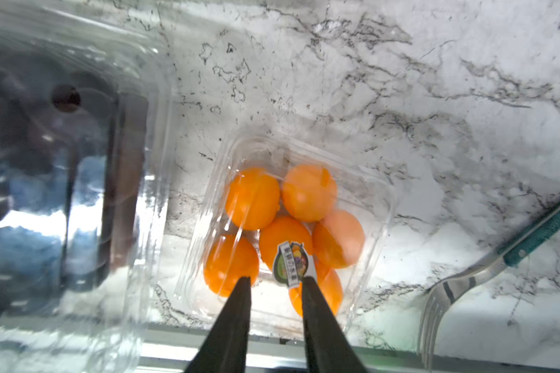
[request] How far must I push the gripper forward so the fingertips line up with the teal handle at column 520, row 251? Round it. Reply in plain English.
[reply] 8 centimetres forward.
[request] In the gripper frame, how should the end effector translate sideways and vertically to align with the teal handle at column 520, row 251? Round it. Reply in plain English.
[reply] It's 19 centimetres right and 6 centimetres down in the gripper's frame.
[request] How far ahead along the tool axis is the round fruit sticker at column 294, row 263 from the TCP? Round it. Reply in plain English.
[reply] 3 centimetres ahead.
